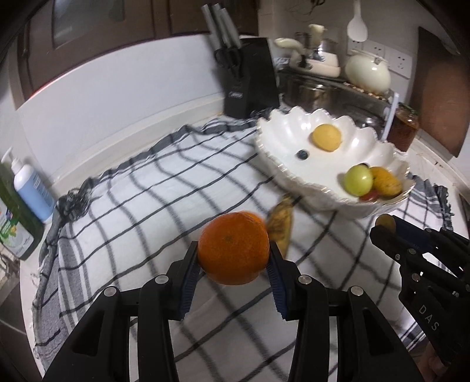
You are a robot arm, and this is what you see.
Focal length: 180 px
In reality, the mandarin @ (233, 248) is 43mm wide.
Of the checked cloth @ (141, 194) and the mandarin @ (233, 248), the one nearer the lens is the mandarin.
